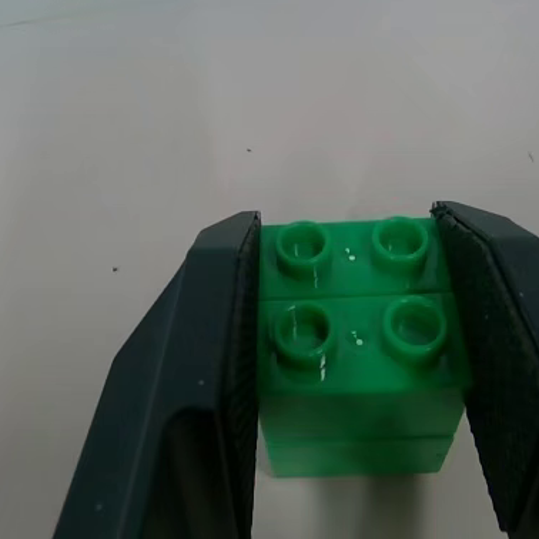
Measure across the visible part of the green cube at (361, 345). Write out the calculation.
Physical span ~ 4.1 cm
Endpoints: (359, 221), (365, 473)
Span in the image = sqrt((365 - 359)**2 + (473 - 221)**2) = 252 px
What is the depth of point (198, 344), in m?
0.064
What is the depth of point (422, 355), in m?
0.079
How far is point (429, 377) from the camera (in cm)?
8.0
